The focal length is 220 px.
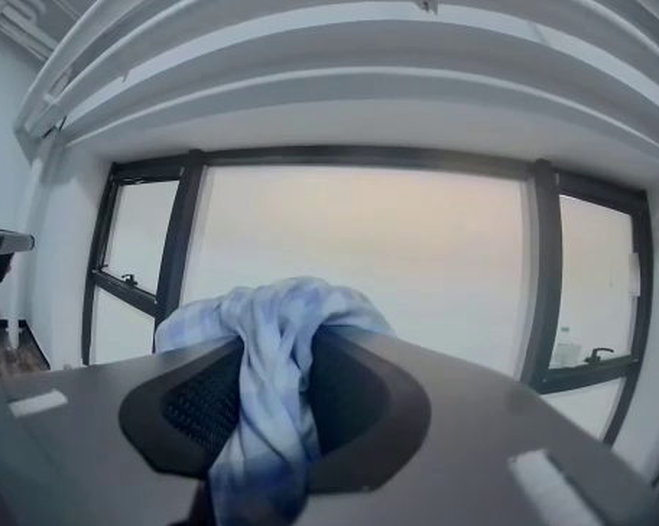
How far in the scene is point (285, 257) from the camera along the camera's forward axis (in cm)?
91.4

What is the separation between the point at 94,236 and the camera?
1.006 meters

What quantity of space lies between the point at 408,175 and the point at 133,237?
1.593 metres

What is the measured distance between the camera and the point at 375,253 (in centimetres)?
86.4

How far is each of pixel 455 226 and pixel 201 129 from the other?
1.118 metres

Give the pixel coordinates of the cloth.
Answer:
[265,403]

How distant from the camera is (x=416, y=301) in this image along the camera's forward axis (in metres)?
0.838

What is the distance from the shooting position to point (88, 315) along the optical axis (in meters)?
1.027

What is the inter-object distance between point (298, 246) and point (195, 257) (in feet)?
1.830

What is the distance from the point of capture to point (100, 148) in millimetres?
767

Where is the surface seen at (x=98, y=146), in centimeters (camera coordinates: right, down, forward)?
(-141.2, -69.0, 75.1)

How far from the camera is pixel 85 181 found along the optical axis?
850 mm

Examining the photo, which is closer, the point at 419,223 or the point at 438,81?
the point at 438,81

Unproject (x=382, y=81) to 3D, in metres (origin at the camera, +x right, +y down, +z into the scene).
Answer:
(0.191, -0.544, 0.543)

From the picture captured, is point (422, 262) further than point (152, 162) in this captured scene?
No

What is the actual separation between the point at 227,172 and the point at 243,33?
0.659 metres

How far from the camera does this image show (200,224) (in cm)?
98.5

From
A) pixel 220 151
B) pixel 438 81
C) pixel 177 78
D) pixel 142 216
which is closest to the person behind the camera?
pixel 438 81
